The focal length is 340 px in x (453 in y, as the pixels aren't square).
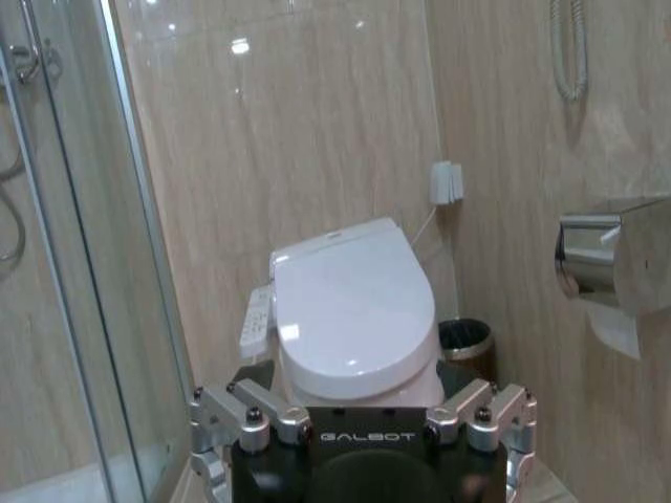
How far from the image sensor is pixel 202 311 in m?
1.212

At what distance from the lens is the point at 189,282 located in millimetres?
1200

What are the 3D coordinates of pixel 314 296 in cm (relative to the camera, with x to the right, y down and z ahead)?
(-6.2, 7.3, 81.0)

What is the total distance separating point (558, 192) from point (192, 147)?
1098 mm

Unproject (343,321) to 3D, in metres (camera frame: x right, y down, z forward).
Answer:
(0.007, 0.105, 0.719)

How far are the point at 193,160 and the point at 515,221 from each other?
1033 mm

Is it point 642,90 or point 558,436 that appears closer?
point 642,90

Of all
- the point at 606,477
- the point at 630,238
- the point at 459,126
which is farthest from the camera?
the point at 459,126

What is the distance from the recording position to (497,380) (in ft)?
3.647

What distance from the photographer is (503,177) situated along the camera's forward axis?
932 millimetres

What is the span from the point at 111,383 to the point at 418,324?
0.772 metres

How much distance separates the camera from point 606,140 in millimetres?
617

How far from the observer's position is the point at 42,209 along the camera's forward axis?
0.719 metres

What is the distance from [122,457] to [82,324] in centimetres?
26.4

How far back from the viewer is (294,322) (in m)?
0.756

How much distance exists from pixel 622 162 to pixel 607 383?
34.0 centimetres

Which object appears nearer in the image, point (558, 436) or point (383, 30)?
point (558, 436)

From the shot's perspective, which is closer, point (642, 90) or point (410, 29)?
point (642, 90)

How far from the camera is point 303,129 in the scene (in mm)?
1221

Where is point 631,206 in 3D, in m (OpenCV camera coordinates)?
(0.456, -0.056, 0.527)

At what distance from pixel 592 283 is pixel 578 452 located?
409 mm

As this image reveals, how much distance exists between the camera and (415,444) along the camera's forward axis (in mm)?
129

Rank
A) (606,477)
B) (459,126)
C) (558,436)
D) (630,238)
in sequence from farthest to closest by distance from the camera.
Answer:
(459,126) → (558,436) → (606,477) → (630,238)
